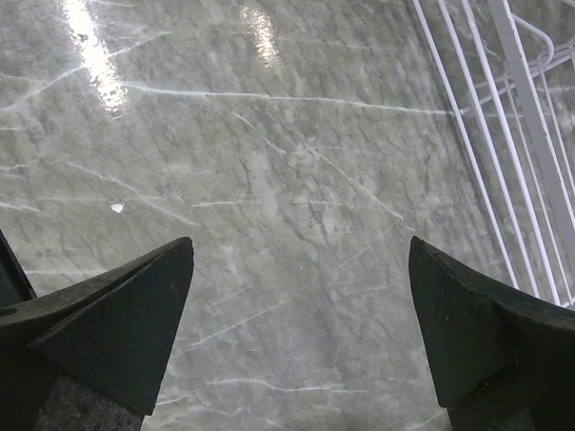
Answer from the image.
Q1. Say the depth of the dish rack located at (519, 54). [meters] Format: JSON
A1. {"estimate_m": 0.170}

Q2. Give me the side offset to the dish rack located at (519, 54), measured from the fingertips. [meters] Format: JSON Count right as positive.
A2. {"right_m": 0.100}

